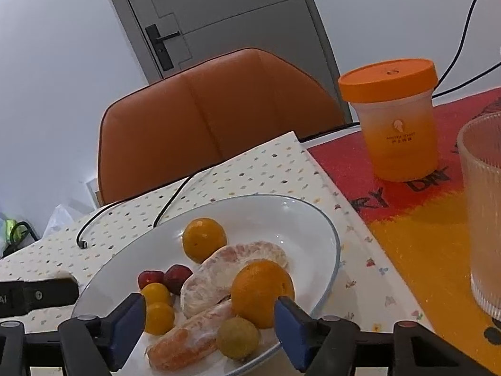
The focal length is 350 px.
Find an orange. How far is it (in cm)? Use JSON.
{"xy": [262, 281], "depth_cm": 20.8}
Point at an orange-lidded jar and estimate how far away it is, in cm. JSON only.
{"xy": [391, 95], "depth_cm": 26.2}
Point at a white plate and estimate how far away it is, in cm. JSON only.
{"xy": [288, 221], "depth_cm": 27.9}
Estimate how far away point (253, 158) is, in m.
0.508
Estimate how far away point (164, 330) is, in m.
0.242
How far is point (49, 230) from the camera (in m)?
1.692
